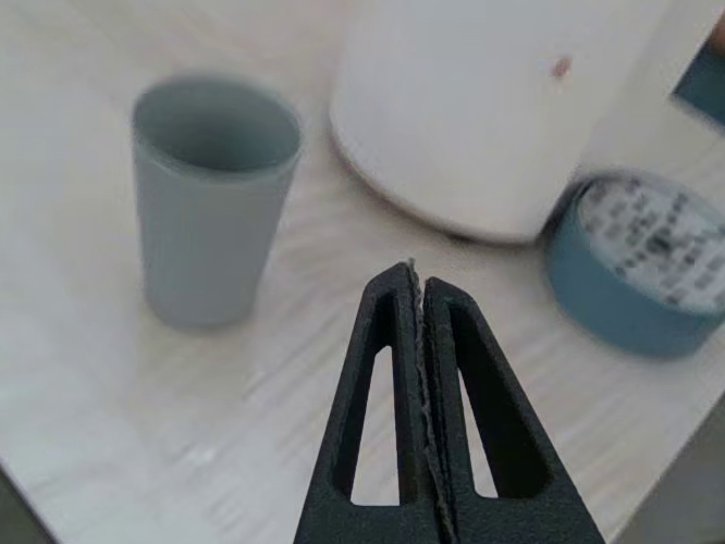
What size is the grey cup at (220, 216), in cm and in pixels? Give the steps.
Real size ≈ 12.7 cm
Endpoints: (214, 75), (225, 326)
Size in pixels = √((225 − 214)² + (326 − 75)²) = 251 px
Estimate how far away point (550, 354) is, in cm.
43.0
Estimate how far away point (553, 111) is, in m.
0.39
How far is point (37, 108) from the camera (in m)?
0.47
